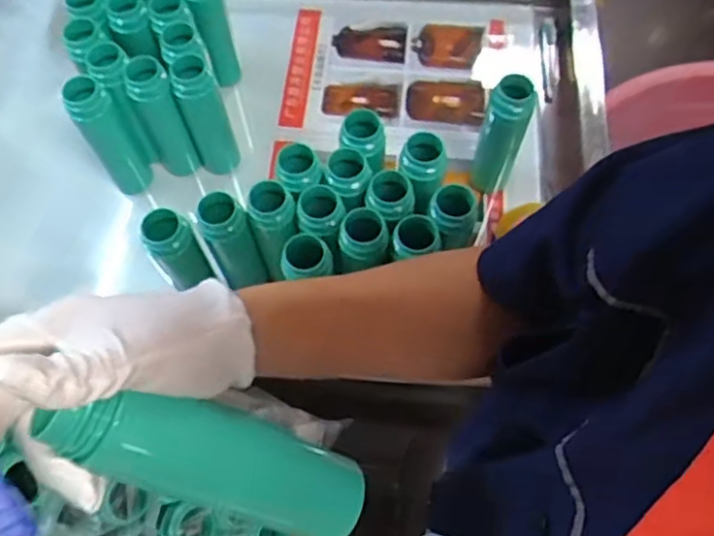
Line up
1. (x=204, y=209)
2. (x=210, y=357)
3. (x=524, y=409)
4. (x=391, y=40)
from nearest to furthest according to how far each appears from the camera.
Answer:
(x=210, y=357) → (x=524, y=409) → (x=204, y=209) → (x=391, y=40)

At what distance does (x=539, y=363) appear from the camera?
315mm

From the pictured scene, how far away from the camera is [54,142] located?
1.09 meters

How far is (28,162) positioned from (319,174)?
70.9 centimetres

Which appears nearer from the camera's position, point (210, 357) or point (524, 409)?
point (210, 357)

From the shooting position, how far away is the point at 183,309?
0.925 ft

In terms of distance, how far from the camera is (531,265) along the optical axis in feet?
1.14

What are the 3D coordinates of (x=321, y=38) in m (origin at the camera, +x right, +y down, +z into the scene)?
(-0.050, -0.325, 0.906)

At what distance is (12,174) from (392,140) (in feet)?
2.22

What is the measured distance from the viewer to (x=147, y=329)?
26.6cm

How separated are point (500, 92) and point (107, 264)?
871mm

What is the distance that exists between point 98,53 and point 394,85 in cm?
37.7

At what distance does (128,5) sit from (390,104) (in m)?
0.34

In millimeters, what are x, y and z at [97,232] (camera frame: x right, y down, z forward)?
(-487, -67, 1201)

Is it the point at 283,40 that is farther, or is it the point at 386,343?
the point at 283,40

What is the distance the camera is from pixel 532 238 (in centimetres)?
35.2

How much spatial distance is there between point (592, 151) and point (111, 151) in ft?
1.90

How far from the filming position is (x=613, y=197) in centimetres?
31.1

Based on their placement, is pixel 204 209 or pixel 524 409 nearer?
pixel 524 409

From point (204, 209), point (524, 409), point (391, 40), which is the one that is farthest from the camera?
point (391, 40)

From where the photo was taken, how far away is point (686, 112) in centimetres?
98.9

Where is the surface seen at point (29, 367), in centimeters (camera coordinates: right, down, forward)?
(-10.8, 3.3, 21.1)

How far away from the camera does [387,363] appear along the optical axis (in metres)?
0.35
